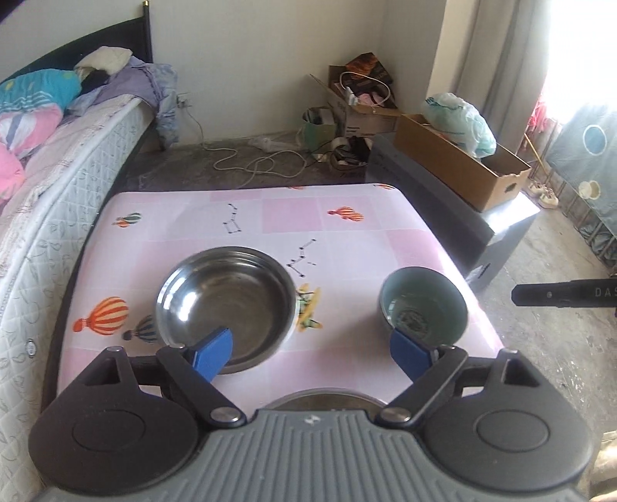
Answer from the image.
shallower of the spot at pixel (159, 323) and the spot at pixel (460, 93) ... The spot at pixel (159, 323)
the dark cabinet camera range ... 74.1cm
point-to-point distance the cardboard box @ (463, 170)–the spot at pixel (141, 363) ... 81.1cm
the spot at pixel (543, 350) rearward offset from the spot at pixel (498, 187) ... 21.4cm
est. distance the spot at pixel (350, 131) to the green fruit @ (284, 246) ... Not found
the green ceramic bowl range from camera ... 34.7cm
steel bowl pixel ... (228, 305)
